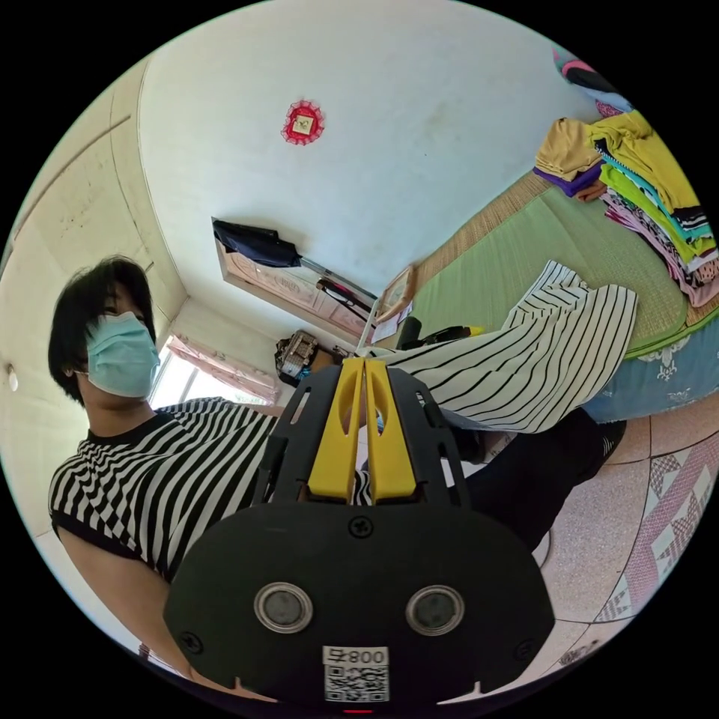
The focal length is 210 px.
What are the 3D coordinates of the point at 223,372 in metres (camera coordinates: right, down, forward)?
(-2.619, 0.139, 3.446)

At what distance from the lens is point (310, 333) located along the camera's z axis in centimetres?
303.9

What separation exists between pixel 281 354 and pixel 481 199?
3.15 m

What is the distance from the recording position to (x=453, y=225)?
1075 mm

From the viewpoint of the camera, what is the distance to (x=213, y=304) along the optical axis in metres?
3.21

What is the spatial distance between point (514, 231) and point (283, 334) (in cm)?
351.7

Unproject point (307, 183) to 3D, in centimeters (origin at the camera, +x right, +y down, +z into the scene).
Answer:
(-36.5, -119.4, 104.6)

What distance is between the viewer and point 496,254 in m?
0.67

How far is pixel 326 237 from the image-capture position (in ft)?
4.79

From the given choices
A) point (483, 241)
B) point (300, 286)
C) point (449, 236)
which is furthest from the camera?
point (300, 286)

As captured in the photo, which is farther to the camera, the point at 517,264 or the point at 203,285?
the point at 203,285

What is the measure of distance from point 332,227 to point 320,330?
1580 millimetres

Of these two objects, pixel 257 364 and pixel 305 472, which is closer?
pixel 305 472

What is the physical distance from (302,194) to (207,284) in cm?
251.3

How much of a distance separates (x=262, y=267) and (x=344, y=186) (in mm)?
1424

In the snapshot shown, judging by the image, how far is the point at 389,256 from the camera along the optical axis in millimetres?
1475

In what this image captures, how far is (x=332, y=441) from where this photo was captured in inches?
2.85

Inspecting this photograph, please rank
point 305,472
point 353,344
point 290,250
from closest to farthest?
point 305,472, point 290,250, point 353,344

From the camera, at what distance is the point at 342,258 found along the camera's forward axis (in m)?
1.63

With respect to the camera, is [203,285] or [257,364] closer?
[203,285]

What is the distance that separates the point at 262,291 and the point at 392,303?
204.4 centimetres

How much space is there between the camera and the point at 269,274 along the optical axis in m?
2.15

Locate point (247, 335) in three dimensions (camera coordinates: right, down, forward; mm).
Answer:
(-2226, -578, 3677)
